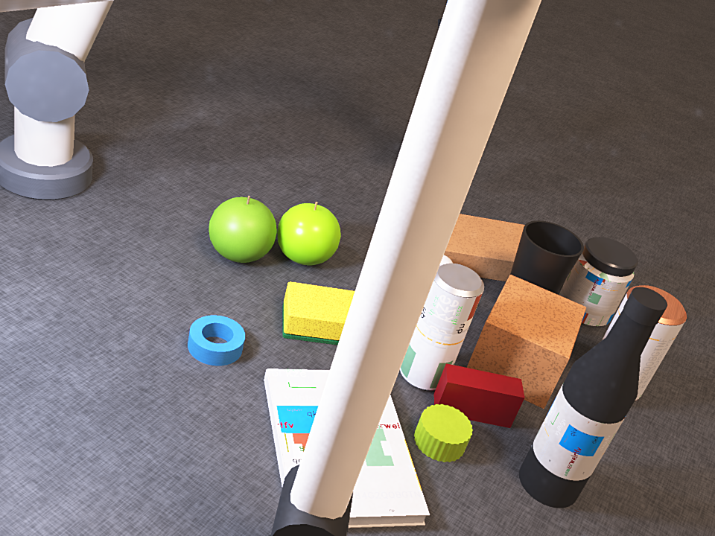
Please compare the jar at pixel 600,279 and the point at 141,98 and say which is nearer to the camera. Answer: the jar at pixel 600,279
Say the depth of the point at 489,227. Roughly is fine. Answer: 112 centimeters
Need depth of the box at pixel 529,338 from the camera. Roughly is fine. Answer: 87 centimeters
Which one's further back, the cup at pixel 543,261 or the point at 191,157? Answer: the point at 191,157
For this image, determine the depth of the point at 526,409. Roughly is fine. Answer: 89 centimeters
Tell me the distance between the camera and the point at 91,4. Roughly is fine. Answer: 89 centimeters
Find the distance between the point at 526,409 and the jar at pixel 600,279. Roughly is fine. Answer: 21 centimeters
